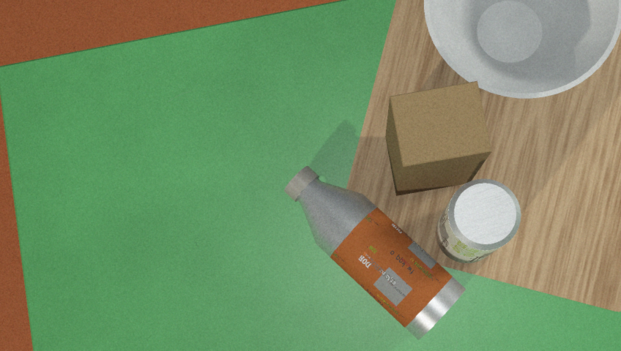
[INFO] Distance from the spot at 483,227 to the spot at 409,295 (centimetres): 10.3 centimetres
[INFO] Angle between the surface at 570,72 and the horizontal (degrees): 58°
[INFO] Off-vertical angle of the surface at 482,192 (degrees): 90°
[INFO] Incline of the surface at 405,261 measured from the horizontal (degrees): 19°
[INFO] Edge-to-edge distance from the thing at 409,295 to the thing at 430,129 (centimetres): 2.2 centimetres
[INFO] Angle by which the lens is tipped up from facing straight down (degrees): 10°
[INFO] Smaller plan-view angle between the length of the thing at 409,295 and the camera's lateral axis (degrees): 44°
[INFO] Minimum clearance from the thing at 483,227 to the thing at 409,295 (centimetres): 1.2 centimetres
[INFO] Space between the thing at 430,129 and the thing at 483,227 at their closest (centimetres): 1.6 centimetres
